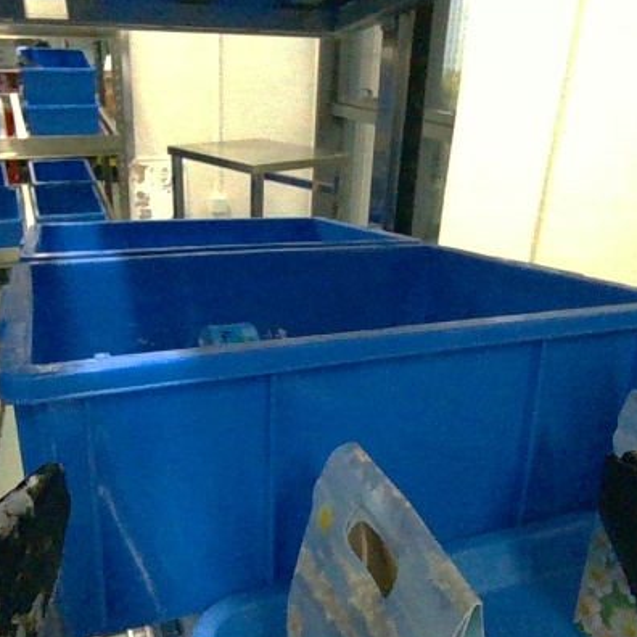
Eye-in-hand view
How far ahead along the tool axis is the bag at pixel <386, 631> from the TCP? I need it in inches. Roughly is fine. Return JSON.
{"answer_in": 3}
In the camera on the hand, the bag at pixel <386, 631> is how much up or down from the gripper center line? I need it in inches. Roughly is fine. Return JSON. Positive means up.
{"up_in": -6}
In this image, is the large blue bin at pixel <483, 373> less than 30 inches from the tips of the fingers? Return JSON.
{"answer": true}
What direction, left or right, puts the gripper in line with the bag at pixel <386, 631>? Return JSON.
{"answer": "right"}
